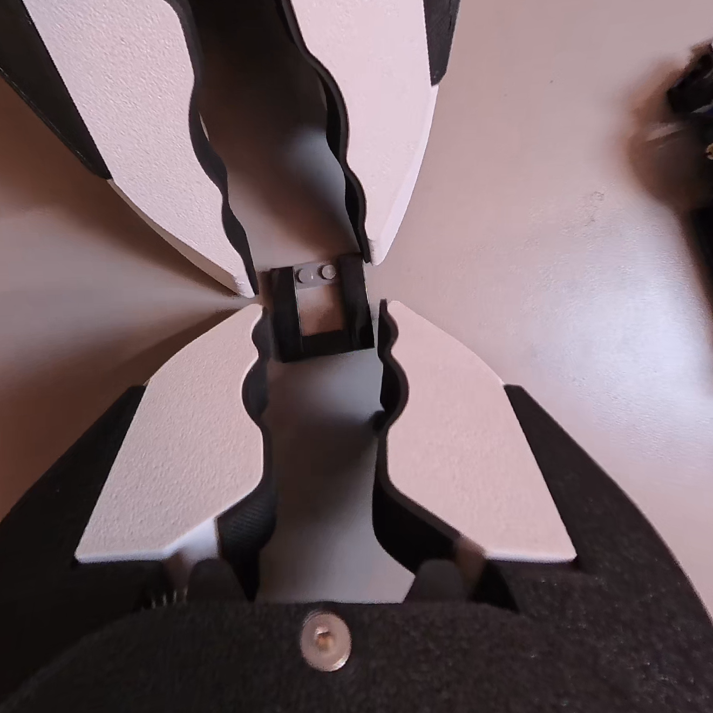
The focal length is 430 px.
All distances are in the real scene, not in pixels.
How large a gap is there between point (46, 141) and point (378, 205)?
0.122m

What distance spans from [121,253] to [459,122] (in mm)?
127

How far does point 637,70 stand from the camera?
0.499 feet

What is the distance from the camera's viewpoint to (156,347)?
149mm

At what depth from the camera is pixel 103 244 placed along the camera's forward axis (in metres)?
0.145

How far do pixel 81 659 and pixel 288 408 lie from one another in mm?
107

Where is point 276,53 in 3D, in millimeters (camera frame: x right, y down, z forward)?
(-29, -105, 144)

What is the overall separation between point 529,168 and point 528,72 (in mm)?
33

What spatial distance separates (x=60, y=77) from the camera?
3.16 inches

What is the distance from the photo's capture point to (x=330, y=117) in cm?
11.0

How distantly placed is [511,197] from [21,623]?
0.539ft

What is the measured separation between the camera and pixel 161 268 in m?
0.147

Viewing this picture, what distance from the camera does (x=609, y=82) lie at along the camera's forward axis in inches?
5.98

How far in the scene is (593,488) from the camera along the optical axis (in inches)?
2.98

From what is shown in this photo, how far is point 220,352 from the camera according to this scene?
0.335 ft

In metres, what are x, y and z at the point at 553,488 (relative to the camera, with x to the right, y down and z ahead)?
(0.032, 0.021, 0.075)

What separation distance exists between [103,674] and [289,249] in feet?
0.412

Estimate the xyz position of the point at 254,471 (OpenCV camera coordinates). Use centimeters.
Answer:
(-1.8, 1.9, 7.4)
